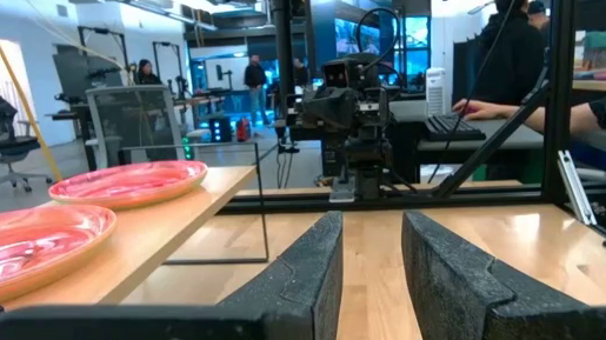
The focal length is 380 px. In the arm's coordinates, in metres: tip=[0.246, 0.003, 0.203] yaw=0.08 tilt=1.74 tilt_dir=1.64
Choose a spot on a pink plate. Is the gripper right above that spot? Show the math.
Pink plate: at (24, 246)
Spot straight below the gripper: below the image
Error right in the image: about -0.262 m
Error up in the image: about 0.172 m
Image right, in the arm's axes = (cos(yaw), sin(yaw)) = (cos(0.08), sin(0.08)) = (0.997, 0.080)
Image up, in the arm's axes = (-sin(yaw), cos(yaw)) = (-0.080, 0.997)
Move = error right * image right + error up * image up = -0.262 * (0.997, 0.080) + 0.172 * (-0.080, 0.997) = (-0.275, 0.151) m
New position = tip + move = (0.246, 0.003) + (-0.275, 0.151) = (-0.029, 0.154) m
Distance to move = sqrt((-0.275)^2 + 0.151^2) = 0.314 m
Lined up (within 0.02 m)? 0.314 >= 0.02, so no
